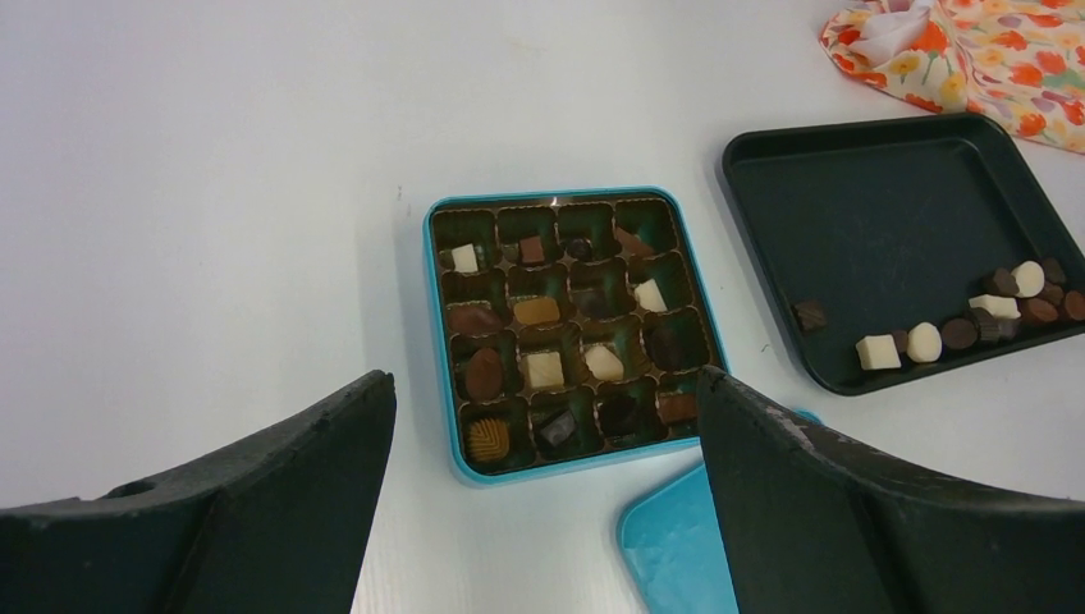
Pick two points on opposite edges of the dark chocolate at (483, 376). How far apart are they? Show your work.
Real span: about 3.3 cm
Edge pixels: (483, 348), (483, 399)
Span in pixels = 399 - 348 = 51 px
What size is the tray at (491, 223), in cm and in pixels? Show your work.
Real span: about 18.2 cm
Edge pixels: (555, 192), (596, 463)
Span in pixels = sqrt((596 - 555)^2 + (463 - 192)^2) = 274 px
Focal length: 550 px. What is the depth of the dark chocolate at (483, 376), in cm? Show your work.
Depth = focal length * real span / span in pixels = 550 * 3.3 / 51 = 35.6 cm
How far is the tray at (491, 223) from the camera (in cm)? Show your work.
Depth = focal length * real span / span in pixels = 550 * 18.2 / 274 = 36.5 cm
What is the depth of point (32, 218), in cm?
35.8
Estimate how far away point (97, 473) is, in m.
0.315
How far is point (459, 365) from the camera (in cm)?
35.8
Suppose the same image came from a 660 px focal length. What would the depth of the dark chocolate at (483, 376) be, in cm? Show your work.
Depth = focal length * real span / span in pixels = 660 * 3.3 / 51 = 42.7 cm
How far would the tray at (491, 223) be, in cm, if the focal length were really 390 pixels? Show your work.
Depth = focal length * real span / span in pixels = 390 * 18.2 / 274 = 25.9 cm
